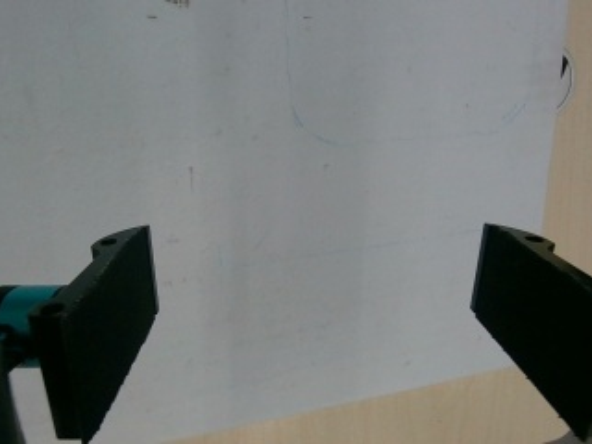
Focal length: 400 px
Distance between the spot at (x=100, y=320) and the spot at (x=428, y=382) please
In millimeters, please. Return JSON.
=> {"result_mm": 316}
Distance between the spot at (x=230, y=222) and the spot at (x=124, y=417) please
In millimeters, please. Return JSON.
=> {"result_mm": 147}
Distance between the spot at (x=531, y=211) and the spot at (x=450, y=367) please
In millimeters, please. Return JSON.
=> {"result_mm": 139}
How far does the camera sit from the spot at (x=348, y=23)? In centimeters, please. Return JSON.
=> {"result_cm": 24.4}
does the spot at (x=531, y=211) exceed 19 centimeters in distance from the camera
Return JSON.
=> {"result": true}
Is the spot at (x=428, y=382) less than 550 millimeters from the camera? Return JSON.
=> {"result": true}
